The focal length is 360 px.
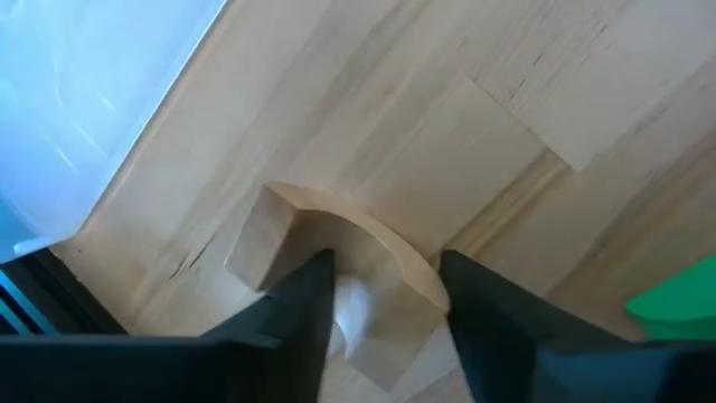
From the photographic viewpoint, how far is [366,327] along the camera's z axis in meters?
0.096

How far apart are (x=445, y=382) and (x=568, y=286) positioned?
5.3 centimetres

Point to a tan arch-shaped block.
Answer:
(335, 274)

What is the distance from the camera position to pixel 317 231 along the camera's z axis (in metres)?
0.099

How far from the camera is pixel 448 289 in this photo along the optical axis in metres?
0.096

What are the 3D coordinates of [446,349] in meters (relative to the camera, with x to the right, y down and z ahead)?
(0.029, 0.049, 0.123)

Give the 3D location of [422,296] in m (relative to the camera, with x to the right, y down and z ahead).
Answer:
(0.015, 0.022, 0.090)

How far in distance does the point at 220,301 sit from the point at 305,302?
9.0 cm

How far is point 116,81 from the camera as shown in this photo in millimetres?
141

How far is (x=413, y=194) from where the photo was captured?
117mm

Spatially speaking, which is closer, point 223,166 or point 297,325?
point 297,325

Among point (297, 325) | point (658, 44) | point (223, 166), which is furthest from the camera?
point (223, 166)

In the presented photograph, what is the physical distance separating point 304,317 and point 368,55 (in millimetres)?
82

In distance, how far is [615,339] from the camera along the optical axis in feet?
0.194

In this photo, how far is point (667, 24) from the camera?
91 millimetres

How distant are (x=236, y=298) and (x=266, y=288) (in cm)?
5.2

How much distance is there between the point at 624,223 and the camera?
3.99 inches

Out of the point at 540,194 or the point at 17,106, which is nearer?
the point at 540,194
